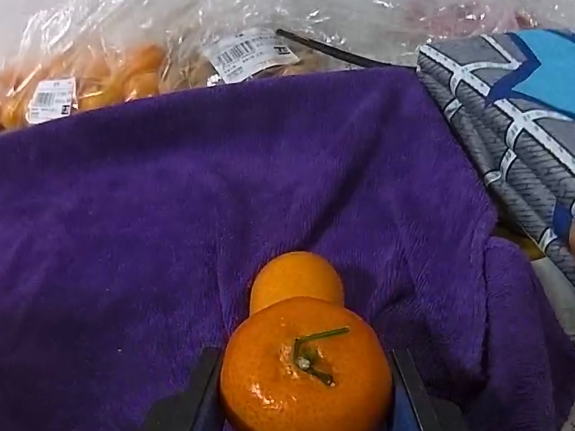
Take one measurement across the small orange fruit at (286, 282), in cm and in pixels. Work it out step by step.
Real span ≈ 2.9 cm
Opposite edges: (251, 287), (339, 276)
Apparent span = sqrt((339 - 251)^2 + (287 - 276)^2) = 89 px
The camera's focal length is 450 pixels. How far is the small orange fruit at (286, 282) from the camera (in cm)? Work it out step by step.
Depth = focal length * real span / apparent span = 450 * 2.9 / 89 = 14.7 cm
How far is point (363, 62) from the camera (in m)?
0.257
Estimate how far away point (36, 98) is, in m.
0.302
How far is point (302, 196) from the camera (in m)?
0.205
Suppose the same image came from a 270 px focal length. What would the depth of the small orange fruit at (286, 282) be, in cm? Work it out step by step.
Depth = focal length * real span / apparent span = 270 * 2.9 / 89 = 8.8 cm
